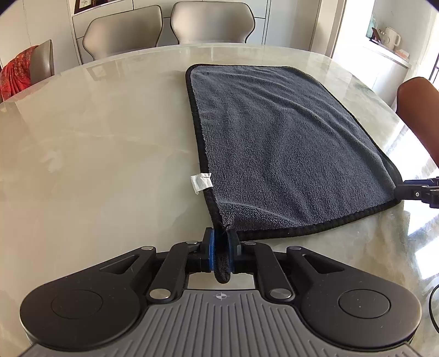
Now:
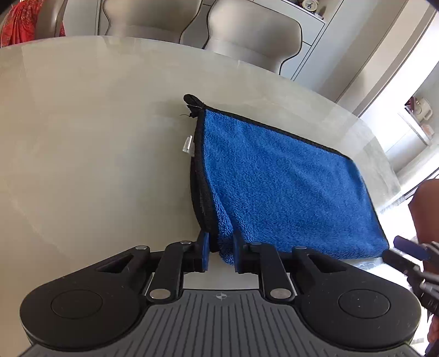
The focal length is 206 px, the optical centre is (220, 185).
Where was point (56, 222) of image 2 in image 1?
[114, 126]
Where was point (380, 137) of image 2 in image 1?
[359, 74]
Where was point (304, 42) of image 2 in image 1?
[256, 18]
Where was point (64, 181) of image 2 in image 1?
[115, 112]
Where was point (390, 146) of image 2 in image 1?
[374, 80]
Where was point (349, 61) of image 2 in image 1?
[303, 18]
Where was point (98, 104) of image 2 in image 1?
[122, 83]
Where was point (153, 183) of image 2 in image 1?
[168, 98]
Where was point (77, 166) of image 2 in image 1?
[121, 105]
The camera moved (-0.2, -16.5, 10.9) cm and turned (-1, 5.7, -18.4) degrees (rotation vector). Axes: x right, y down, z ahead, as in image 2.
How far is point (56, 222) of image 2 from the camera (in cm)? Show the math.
Match in image 1: (114, 126)
Lens distortion: too large to triangulate
Estimated depth ≈ 13.0 cm
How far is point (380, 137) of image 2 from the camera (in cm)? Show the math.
Match in image 1: (359, 74)
Lens distortion: too large to triangulate
Estimated depth ≈ 127.0 cm
